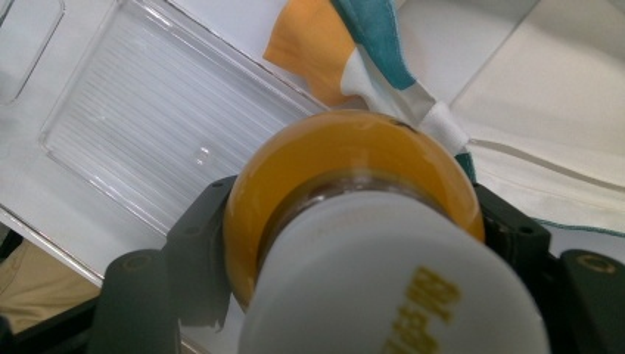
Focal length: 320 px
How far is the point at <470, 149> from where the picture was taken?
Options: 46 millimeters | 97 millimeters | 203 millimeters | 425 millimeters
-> 203 millimeters
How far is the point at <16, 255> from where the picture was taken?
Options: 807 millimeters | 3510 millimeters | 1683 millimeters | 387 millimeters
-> 387 millimeters
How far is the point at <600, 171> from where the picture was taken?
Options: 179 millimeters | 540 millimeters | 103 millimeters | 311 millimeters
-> 179 millimeters
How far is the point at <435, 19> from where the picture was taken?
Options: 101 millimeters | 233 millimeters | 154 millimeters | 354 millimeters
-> 233 millimeters
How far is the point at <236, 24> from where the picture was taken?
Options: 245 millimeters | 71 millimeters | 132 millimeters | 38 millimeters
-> 245 millimeters
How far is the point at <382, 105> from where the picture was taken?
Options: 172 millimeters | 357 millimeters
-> 172 millimeters
